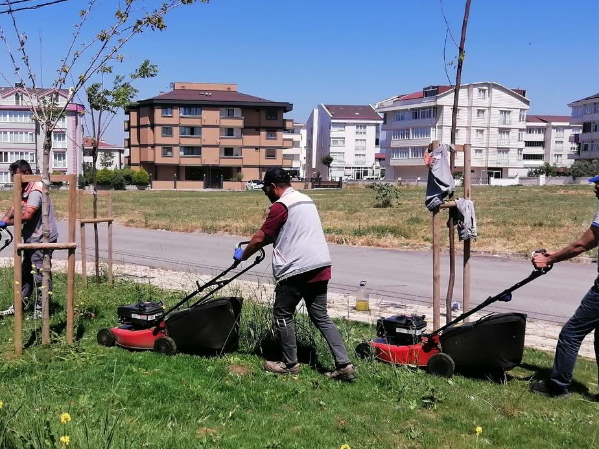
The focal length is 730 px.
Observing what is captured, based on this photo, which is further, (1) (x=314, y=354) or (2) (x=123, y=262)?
(2) (x=123, y=262)

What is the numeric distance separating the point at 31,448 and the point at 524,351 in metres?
5.46

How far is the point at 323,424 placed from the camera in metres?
5.14

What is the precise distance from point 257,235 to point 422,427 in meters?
2.05

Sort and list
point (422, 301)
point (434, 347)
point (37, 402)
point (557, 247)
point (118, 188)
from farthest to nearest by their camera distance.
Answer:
point (118, 188) → point (557, 247) → point (422, 301) → point (434, 347) → point (37, 402)

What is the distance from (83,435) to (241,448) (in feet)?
3.43

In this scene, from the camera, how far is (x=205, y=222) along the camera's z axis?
25454 mm

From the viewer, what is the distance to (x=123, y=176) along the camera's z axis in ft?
246

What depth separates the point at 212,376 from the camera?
20.5 ft

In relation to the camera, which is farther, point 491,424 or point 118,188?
point 118,188

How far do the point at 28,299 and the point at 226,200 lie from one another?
38.8 metres

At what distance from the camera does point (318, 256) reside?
6.12 m

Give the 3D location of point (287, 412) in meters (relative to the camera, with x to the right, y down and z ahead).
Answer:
(-0.09, 1.41, 5.43)

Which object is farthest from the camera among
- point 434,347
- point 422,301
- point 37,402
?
point 422,301

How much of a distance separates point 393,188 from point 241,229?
17.8 m

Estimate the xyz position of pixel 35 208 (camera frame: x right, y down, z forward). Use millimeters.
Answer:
(-2885, -181, 7809)

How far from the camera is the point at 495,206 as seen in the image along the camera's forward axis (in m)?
36.7

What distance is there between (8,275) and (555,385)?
856 cm

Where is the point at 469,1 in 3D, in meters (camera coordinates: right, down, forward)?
(1.52, -2.01, 6.88)

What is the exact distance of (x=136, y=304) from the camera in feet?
24.0

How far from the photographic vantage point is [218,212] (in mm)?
32737

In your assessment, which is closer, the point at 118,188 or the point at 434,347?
the point at 434,347

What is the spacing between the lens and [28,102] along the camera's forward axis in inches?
278
